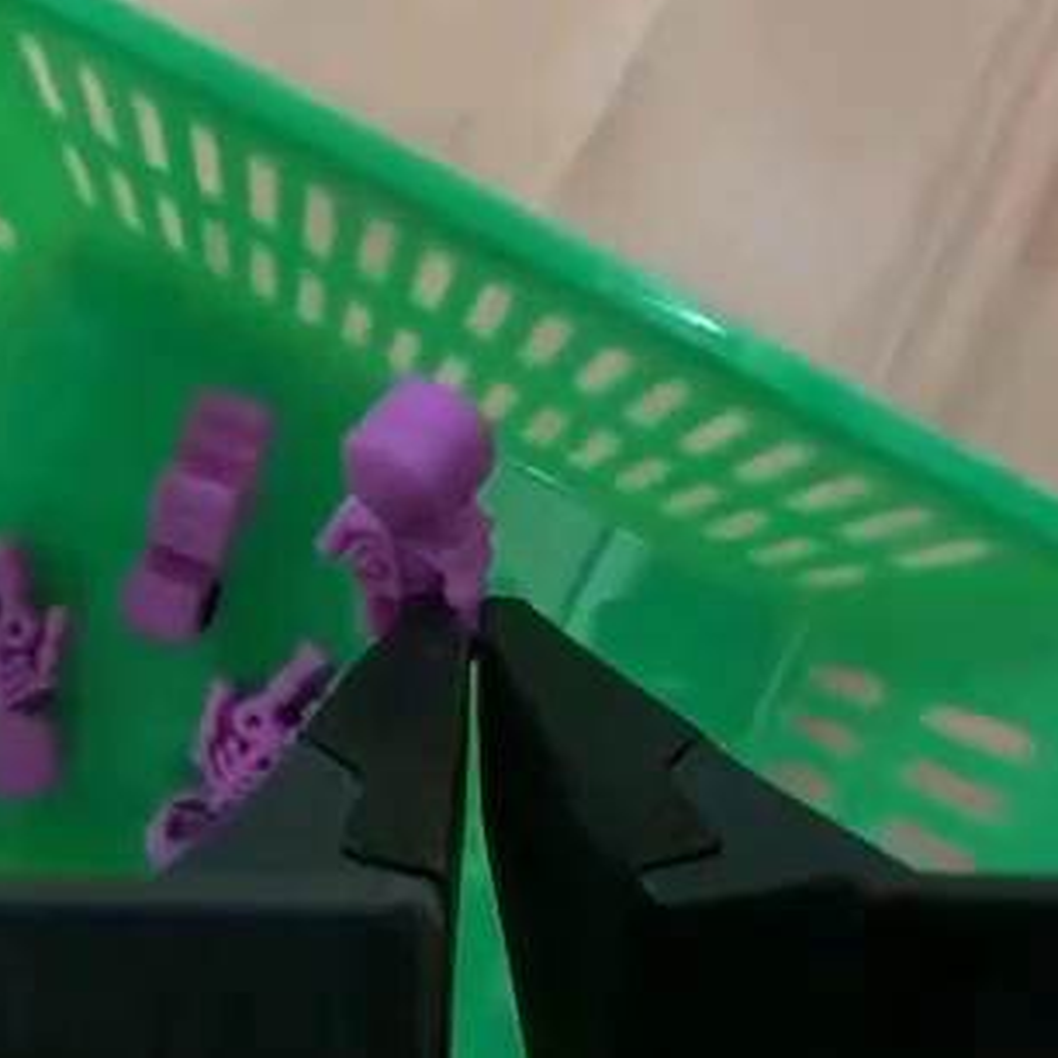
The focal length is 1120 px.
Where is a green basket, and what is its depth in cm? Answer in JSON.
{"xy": [15, 226], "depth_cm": 15.4}
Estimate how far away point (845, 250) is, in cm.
16.2
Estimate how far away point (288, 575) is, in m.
0.156
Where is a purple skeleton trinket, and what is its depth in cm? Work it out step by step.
Pixel: (409, 527)
Edge pixels: (345, 504), (483, 509)
Span in the image = √((483 − 345)² + (509 − 504)²) = 138 px
True span ≈ 1.3 cm
Depth = focal length × true span / span in the image = 1120 × 1.3 / 138 = 10.6 cm
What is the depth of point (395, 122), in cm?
16.2
